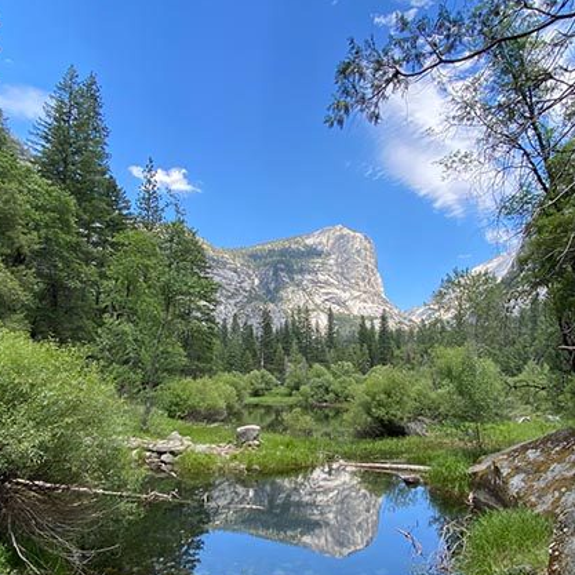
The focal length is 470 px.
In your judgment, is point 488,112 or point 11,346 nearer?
point 488,112

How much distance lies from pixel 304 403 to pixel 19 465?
49.6 m

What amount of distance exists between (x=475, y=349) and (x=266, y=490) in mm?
11844

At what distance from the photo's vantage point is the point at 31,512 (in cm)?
685

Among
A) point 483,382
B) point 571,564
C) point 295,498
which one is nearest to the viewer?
point 571,564

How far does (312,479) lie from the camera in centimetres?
1612

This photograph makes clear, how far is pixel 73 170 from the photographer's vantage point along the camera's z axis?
3049 cm

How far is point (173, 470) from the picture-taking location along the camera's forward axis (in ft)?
52.0

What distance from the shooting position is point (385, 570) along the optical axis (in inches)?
318

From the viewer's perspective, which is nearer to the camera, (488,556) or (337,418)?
(488,556)

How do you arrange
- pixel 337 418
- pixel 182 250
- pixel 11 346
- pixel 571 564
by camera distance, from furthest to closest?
pixel 337 418 > pixel 182 250 > pixel 11 346 > pixel 571 564

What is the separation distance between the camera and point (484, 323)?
684cm

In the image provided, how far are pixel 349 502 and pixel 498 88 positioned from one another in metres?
11.9

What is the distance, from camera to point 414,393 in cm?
2388

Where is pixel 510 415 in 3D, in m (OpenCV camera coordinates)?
(11.64, 6.68, 22.67)

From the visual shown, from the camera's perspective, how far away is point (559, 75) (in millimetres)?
3909

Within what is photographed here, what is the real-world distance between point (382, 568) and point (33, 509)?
593 centimetres

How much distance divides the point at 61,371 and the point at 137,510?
2.83 meters

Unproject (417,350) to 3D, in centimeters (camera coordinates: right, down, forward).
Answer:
(1972, 968, 6793)

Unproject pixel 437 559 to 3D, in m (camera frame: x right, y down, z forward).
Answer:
(2.77, 4.99, 7.93)

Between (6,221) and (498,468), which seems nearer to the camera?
(498,468)

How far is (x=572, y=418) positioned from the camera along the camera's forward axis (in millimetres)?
9465

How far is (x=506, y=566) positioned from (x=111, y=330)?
18124 millimetres
